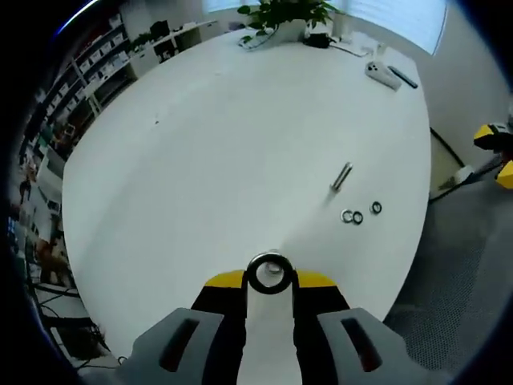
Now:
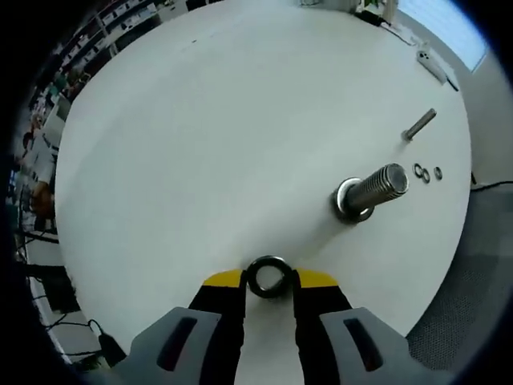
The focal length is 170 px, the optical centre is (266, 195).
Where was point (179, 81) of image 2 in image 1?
[151, 173]
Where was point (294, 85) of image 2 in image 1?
[232, 170]
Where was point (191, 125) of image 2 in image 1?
[167, 218]
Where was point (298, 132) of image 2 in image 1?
[235, 216]
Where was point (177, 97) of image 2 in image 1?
[153, 191]
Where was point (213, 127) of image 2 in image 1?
[181, 220]
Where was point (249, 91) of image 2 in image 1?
[200, 183]
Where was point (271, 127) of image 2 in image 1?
[217, 215]
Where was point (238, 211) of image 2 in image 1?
[205, 276]
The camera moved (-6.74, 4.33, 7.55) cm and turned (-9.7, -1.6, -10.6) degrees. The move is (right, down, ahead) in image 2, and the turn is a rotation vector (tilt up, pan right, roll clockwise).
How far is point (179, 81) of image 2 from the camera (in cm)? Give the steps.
Match in image 1: (151, 173)
Lens distortion: too large to triangulate
Estimated depth ≈ 18.4 cm
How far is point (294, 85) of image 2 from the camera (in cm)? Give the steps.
Match in image 1: (232, 170)
Lens distortion: too large to triangulate
Estimated depth ≈ 17.2 cm
